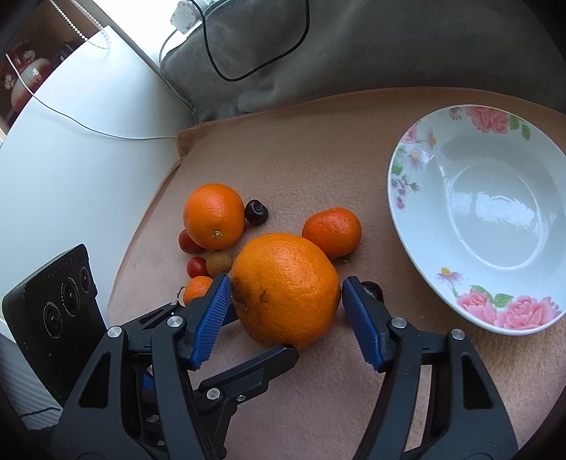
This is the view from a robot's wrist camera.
[INFO] the dark cherry near x=256, y=211 minus the large spotted orange near x=283, y=283 depth: 10.7 cm.
[INFO] measured depth of the point at x=111, y=169: 30.8 cm.
[INFO] the mandarin near x=333, y=232 depth (from camera): 13.4 cm.
[INFO] depth of the floral white plate near x=400, y=170: 13.4 cm.
[INFO] closest to lens, the point at x=421, y=277 or the point at x=212, y=75: The point at x=421, y=277.
[INFO] spatial distance the dark cherry near x=256, y=211 to the mandarin near x=333, y=232: 9.5 cm.
[INFO] excess range of the point at x=246, y=187 relative to the point at x=382, y=136: 6.9 cm.
[INFO] the point at x=163, y=265 distance from lens: 26.6 cm.
